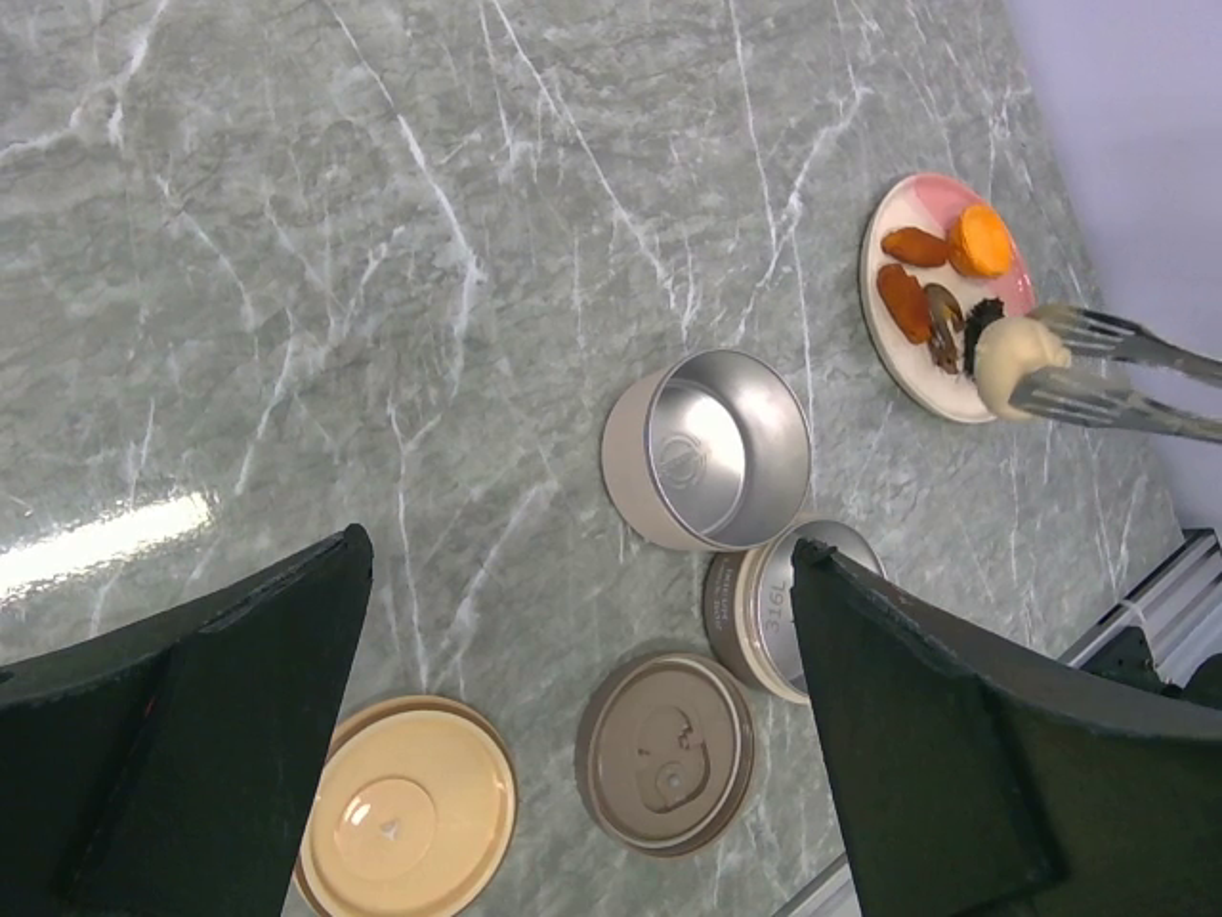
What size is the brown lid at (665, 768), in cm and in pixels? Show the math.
Real span ≈ 11.6 cm
Opposite edges: (665, 654), (665, 856)
Span in pixels = 856 - 654 = 202 px
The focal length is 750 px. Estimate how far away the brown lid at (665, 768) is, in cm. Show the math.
Depth = focal length * real span / span in pixels = 750 * 11.6 / 202 = 43.1 cm
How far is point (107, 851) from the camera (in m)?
0.07
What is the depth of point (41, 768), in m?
0.07
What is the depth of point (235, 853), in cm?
9.8
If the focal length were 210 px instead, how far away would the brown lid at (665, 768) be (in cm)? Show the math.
Depth = focal length * real span / span in pixels = 210 * 11.6 / 202 = 12.1 cm
